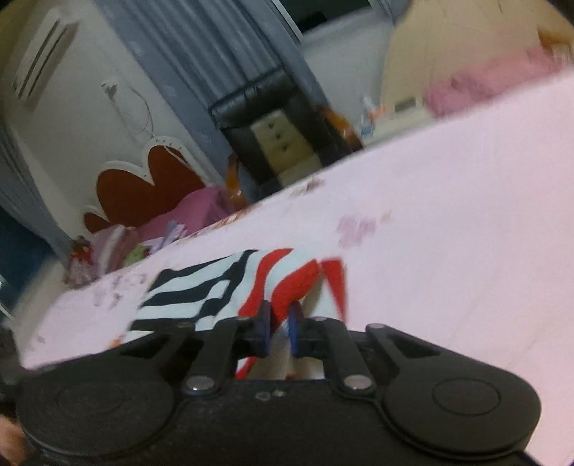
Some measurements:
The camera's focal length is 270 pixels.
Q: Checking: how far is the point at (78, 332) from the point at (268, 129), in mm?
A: 1127 mm
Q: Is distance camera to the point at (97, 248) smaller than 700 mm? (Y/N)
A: N
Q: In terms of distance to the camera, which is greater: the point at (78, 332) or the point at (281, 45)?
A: The point at (281, 45)
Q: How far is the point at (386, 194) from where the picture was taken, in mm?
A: 253 mm
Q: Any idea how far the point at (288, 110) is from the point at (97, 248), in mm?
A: 1473 mm
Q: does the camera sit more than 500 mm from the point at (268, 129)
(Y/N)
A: Y
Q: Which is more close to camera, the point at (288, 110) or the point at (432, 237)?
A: The point at (432, 237)
